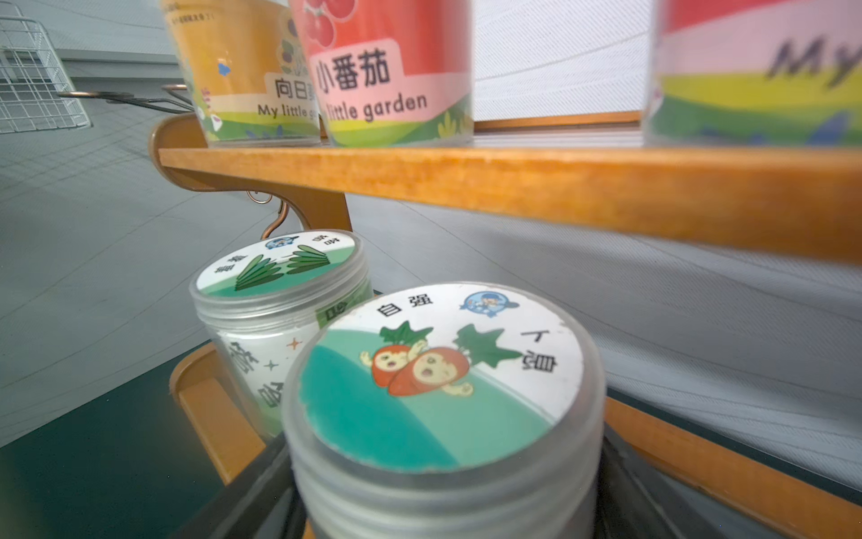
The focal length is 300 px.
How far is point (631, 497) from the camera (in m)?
0.066
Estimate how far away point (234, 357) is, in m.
0.144
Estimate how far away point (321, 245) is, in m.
0.176
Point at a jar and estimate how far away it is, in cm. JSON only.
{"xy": [444, 403], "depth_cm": 6.8}
